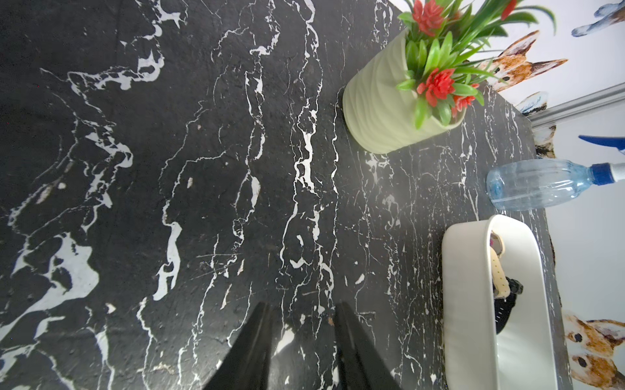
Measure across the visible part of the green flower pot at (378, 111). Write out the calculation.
Actual size ~ 9.4 cm
Opposite edges: (366, 64), (421, 140)
Apparent size = sqrt((421 - 366)**2 + (140 - 64)**2) = 94 px
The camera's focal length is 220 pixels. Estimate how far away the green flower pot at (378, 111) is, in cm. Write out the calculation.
Distance = focal length * actual size / apparent size = 220 * 9.4 / 94 = 22.0 cm
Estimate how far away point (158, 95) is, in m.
0.175
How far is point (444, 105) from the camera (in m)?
0.187
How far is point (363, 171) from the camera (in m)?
0.271
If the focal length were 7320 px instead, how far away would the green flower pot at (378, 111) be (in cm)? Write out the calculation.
Distance = focal length * actual size / apparent size = 7320 * 9.4 / 94 = 732.0 cm
